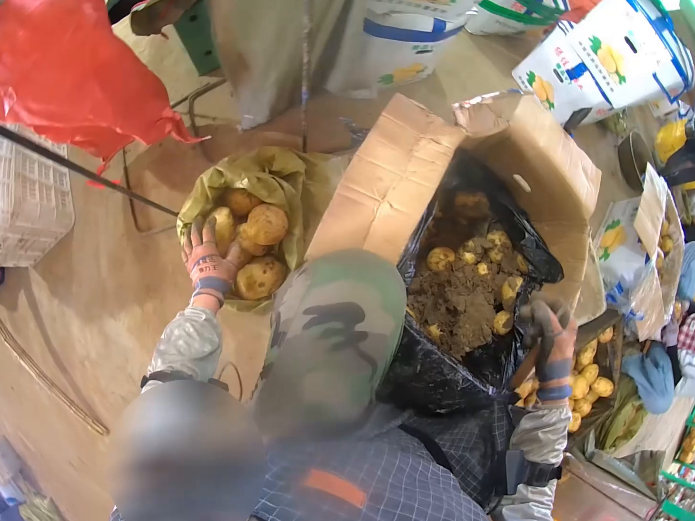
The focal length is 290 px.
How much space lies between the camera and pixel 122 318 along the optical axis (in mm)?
665

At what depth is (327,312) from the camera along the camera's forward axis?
0.962 feet

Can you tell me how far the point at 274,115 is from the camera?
68.8cm

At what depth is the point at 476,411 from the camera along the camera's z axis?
0.466 metres

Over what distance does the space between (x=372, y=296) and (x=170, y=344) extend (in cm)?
31.6

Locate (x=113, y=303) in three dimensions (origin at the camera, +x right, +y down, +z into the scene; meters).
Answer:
(-0.693, 0.122, 0.659)

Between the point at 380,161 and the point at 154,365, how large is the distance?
1.496 ft

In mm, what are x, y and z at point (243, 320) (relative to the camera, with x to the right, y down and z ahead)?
(-254, 146, 678)

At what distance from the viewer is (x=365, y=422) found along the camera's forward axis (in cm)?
37.5

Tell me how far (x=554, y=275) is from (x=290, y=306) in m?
0.588

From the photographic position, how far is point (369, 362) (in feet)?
1.011

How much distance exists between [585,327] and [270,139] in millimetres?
1165

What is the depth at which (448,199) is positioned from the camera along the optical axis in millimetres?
675

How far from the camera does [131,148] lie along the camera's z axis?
70.1 cm

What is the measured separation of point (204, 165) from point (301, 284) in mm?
618

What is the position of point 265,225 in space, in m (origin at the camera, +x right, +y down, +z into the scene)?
(-0.157, -0.069, 0.549)

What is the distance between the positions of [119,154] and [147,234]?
12.49 inches

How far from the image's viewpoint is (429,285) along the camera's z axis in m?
0.656
